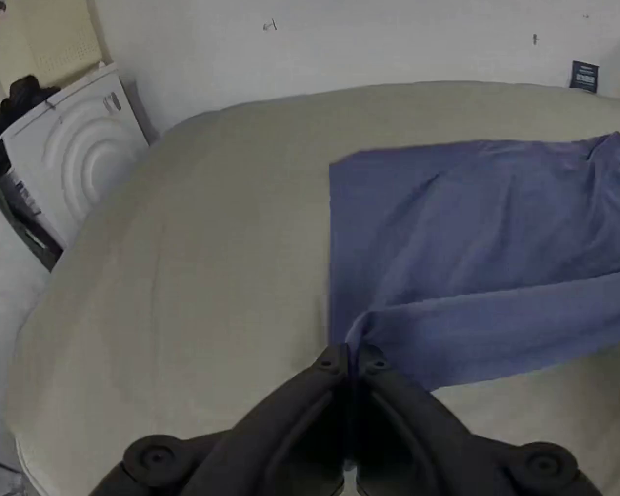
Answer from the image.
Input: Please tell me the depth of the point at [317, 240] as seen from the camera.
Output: 0.337 m
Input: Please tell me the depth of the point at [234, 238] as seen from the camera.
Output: 0.377 m
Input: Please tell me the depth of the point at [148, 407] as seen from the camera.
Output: 0.235 m
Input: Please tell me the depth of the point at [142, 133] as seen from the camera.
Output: 0.937 m
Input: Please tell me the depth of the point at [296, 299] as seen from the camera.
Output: 0.286 m
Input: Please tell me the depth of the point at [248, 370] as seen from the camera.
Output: 0.246 m
